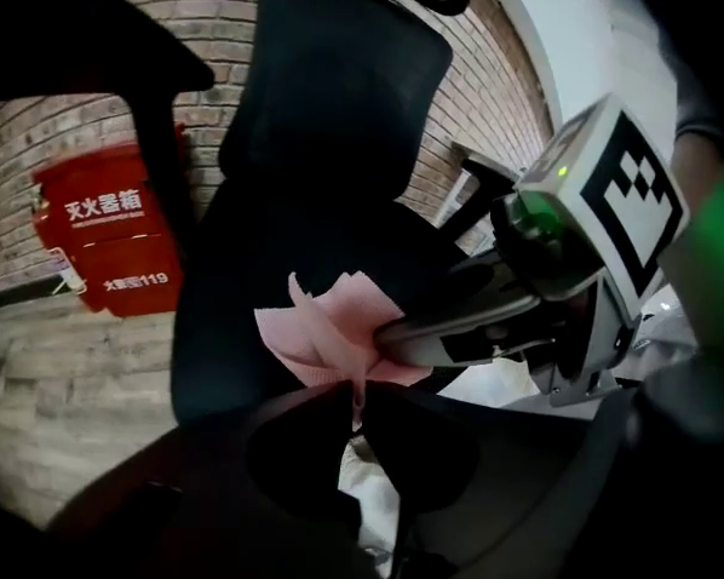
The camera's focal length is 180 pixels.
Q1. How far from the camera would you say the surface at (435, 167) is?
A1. Depth: 72.9 cm.

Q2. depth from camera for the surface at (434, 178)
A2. 77.6 cm or so.

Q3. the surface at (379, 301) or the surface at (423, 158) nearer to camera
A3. The surface at (379, 301).

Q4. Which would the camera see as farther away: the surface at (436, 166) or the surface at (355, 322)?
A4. That's the surface at (436, 166).

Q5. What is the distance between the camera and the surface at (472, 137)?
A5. Its depth is about 66.9 cm.

